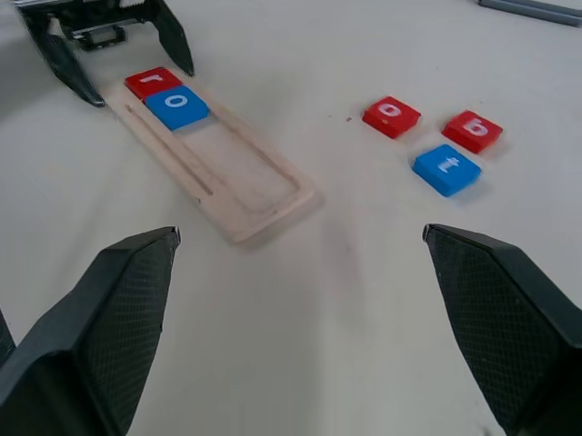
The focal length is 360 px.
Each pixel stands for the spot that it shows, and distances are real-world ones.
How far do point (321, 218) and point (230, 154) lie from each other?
0.250ft

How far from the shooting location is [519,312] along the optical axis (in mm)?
64

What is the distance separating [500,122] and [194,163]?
0.236 meters

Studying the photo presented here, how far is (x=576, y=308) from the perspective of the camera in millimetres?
61

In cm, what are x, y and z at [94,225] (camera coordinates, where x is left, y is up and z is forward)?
(10.9, -0.5, 20.2)

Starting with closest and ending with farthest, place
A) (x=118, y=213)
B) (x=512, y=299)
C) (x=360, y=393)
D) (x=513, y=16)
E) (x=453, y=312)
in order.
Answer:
1. (x=512, y=299)
2. (x=453, y=312)
3. (x=360, y=393)
4. (x=118, y=213)
5. (x=513, y=16)

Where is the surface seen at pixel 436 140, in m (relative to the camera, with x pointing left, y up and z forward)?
(-0.110, 0.057, 0.263)

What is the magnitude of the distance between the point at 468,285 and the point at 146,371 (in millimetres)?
74

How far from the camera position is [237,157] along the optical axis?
238 millimetres

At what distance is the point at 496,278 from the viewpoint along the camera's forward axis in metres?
0.070

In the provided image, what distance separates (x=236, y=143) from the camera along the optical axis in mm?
247

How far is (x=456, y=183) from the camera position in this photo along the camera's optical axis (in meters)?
0.221

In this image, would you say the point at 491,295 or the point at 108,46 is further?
the point at 108,46

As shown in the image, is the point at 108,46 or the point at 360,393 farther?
the point at 108,46

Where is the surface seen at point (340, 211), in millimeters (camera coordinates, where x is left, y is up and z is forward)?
(-33, 4, 216)

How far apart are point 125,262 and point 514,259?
7.8cm

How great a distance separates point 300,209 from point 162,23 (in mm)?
199

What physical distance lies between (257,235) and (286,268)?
0.027 metres

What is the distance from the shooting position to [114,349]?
2.47 inches

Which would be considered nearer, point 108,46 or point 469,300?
point 469,300

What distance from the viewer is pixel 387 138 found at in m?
0.264

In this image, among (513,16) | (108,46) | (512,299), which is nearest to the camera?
(512,299)

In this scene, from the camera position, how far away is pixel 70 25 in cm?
27.2
